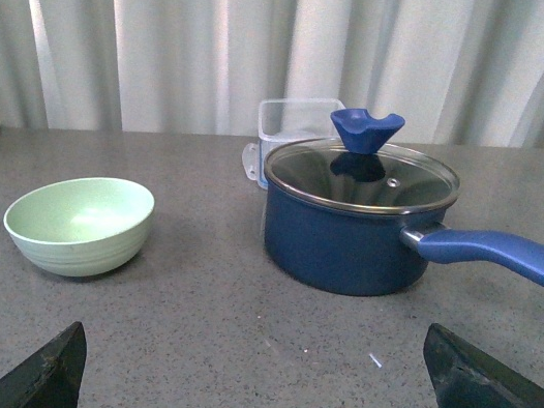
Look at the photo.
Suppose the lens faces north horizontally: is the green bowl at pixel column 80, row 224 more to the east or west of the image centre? west
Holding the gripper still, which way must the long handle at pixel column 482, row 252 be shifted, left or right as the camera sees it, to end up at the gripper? left
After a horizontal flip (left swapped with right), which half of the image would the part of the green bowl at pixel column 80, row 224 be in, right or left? right
